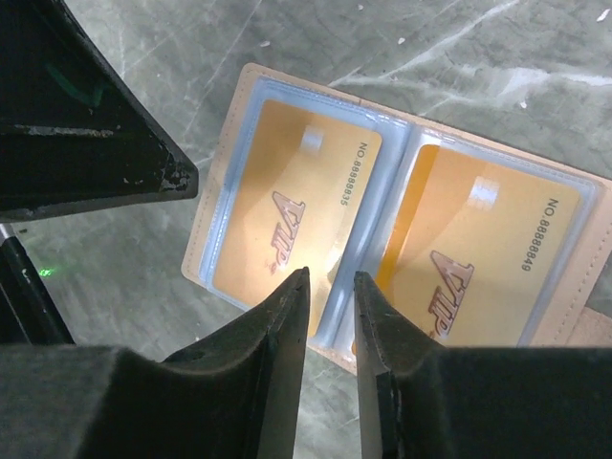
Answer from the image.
Is the spot at pixel (307, 294) in front of the spot at pixel (361, 321), as seen from the camera? Return a boolean.

False

Going by depth from the camera, is the spot at pixel (41, 160) the nearer one relative to the spot at pixel (368, 249)? Return a boolean.

True

Estimate the distance between the camera and the spot at pixel (414, 301). Round it.

6 in

Checking: how far is the spot at pixel (368, 249) from the spot at pixel (361, 321)? Round it.

3 in

